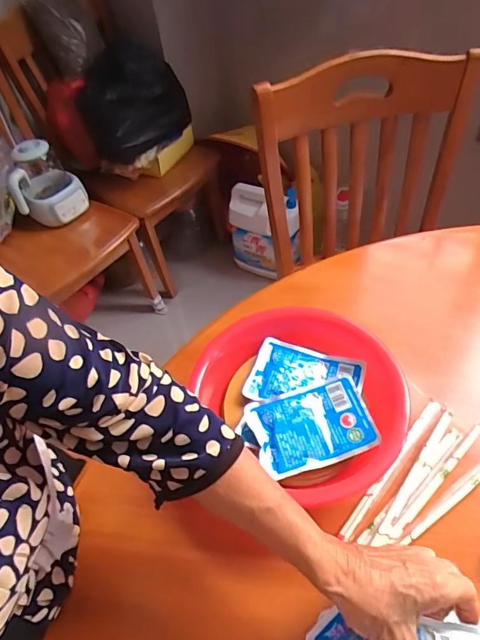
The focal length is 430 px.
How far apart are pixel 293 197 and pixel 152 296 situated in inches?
24.27

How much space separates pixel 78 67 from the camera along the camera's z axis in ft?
4.297

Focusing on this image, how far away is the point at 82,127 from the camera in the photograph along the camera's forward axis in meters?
1.344

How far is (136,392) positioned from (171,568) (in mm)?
222

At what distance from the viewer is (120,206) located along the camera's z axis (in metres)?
1.431

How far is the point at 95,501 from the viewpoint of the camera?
18.50 inches

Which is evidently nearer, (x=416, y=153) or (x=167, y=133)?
(x=416, y=153)

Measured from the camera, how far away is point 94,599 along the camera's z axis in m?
0.420

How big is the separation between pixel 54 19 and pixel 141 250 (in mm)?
715

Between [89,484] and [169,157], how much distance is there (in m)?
1.224

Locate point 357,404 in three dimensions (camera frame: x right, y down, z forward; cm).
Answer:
(12.7, 9.2, 46.3)

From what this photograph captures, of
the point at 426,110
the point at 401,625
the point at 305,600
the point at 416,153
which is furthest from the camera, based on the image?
the point at 416,153

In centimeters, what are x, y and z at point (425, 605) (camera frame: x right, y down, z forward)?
(13.1, 20.2, 30.2)

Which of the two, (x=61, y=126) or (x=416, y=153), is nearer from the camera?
(x=416, y=153)

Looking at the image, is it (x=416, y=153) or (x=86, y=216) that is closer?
(x=416, y=153)

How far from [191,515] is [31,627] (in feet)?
0.542

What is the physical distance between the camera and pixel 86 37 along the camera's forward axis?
1282mm

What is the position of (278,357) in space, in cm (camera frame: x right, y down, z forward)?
(4.7, 4.6, 52.6)

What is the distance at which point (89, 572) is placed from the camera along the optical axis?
0.433 m

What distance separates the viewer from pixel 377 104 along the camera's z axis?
83.7 cm

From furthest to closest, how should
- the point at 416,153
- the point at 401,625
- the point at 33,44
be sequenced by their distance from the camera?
1. the point at 33,44
2. the point at 416,153
3. the point at 401,625

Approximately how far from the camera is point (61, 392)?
10.85 inches

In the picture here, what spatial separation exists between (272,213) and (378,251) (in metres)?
0.334
